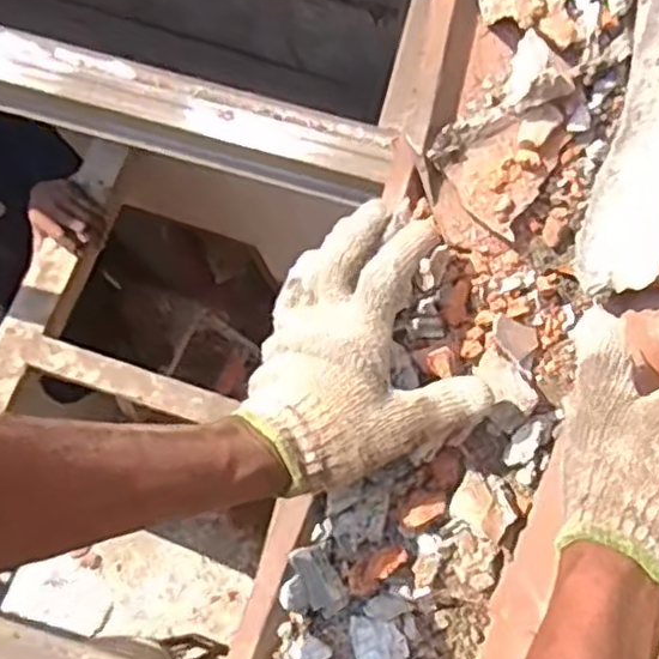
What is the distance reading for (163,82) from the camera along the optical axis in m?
0.626

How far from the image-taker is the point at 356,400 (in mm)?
454

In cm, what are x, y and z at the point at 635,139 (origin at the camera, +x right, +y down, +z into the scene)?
(18.5, -11.5, 45.2)

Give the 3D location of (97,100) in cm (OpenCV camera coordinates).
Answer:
(-16.2, -16.5, 61.0)

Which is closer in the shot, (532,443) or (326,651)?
(532,443)

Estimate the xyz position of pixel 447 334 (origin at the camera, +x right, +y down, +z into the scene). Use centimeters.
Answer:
(7.9, 0.4, 51.0)

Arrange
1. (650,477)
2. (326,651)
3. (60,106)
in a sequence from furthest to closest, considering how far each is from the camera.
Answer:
(60,106) > (326,651) > (650,477)

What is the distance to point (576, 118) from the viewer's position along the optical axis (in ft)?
1.579

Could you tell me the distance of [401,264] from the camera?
463mm

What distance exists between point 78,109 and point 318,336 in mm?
288

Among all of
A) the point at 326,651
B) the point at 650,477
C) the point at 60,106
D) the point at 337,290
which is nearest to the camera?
the point at 650,477

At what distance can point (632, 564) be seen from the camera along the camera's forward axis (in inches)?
12.86

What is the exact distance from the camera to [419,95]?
1.654ft

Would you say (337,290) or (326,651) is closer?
(337,290)

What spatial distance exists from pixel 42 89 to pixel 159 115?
0.289 ft

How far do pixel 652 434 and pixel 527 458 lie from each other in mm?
147

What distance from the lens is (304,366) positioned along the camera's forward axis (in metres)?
0.472

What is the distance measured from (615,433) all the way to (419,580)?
7.94 inches

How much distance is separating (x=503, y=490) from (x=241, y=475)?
171mm

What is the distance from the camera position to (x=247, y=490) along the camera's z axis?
17.13 inches

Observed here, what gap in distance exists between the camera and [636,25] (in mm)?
480

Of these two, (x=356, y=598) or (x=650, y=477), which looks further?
(x=356, y=598)

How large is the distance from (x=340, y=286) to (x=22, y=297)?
1014mm
